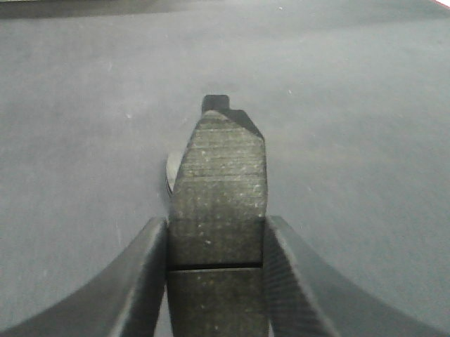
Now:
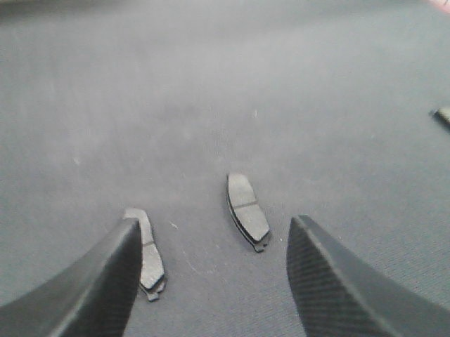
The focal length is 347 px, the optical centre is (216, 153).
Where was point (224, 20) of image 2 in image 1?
[265, 22]
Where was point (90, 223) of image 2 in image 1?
[138, 161]
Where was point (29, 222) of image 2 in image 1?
[86, 156]
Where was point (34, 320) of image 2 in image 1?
on the gripper
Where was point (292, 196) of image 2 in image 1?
[321, 156]
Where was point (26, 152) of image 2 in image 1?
[86, 107]
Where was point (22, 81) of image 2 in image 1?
[85, 57]
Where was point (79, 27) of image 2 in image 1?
[136, 22]
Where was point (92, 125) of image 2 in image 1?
[143, 92]
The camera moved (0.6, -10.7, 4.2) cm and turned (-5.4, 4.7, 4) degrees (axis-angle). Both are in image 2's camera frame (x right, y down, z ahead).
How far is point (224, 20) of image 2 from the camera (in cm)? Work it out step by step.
Match in image 1: (265, 22)
Lens distortion: small
Without the rotation = (265, 22) rotated by (5.4, -4.7, -4) degrees = (227, -18)
Shift in y = -18 - 20 = -38 px
Pixels from centre = -18 - 153 = -171 px
Depth = (focal length · move down - pixels from centre · move ahead) / shift = (347 · (-10.7) - (-171) · 4.2) / (-38) = (-3712.9 - (-718.2)) / (-38) = -2994.7 / (-38) = 78.8 cm
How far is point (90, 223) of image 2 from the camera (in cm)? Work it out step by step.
Match in image 1: (138, 161)
Lens distortion: small
Without the rotation = (138, 161) rotated by (5.4, -4.7, -4) degrees = (107, 135)
Shift in y = 135 - 223 = -88 px
Pixels from centre = 135 - 153 = -18 px
Depth = (focal length · move down - pixels from centre · move ahead) / shift = (347 · (-10.7) - (-18) · 4.2) / (-88) = (-3712.9 - (-75.6)) / (-88) = -3637.3 / (-88) = 41.3 cm
